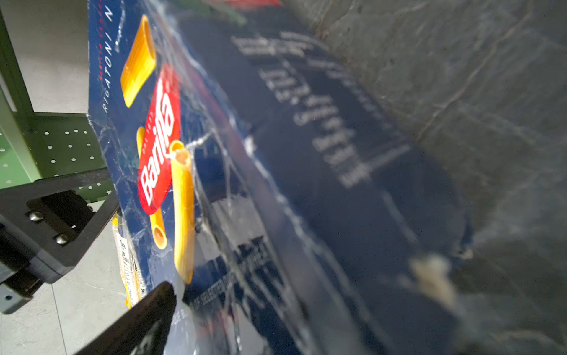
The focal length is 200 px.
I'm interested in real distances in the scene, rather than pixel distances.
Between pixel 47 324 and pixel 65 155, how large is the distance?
1.644 ft

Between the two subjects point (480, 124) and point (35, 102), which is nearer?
point (480, 124)

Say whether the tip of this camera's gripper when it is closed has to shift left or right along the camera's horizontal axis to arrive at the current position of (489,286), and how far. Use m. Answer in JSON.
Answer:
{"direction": "right", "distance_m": 0.075}

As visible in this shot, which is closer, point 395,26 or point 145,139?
point 395,26

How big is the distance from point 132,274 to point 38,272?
202mm

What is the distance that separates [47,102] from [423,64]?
73.1cm

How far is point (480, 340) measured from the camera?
0.07m

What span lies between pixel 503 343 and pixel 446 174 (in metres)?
0.06

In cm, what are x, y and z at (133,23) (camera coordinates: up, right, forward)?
(6.3, -6.0, 8.7)

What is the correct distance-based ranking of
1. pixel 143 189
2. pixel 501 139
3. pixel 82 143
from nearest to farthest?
pixel 501 139
pixel 143 189
pixel 82 143

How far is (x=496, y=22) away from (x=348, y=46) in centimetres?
4.3

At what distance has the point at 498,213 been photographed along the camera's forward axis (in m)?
0.06

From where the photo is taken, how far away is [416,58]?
70 mm

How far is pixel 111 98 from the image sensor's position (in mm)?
124

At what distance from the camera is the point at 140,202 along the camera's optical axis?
12.0 cm

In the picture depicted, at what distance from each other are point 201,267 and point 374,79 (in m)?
0.10

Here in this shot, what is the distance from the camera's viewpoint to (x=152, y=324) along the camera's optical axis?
0.248 feet

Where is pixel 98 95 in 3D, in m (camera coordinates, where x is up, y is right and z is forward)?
(0.053, -0.120, 0.138)

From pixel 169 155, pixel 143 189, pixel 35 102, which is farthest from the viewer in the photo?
pixel 35 102

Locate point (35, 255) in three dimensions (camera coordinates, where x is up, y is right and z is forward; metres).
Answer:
(-0.053, -0.171, 0.144)

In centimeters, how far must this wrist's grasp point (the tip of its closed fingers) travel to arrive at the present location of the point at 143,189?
8.7

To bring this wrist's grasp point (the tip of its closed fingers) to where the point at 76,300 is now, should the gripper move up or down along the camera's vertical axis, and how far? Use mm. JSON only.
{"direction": "down", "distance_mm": 300}

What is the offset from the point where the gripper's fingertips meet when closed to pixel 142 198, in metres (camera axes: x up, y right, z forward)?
(0.039, -0.075, 0.023)

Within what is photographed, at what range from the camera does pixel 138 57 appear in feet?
0.30

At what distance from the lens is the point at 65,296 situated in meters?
0.59

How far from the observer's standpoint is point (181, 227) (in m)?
0.09

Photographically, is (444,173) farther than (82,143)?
No
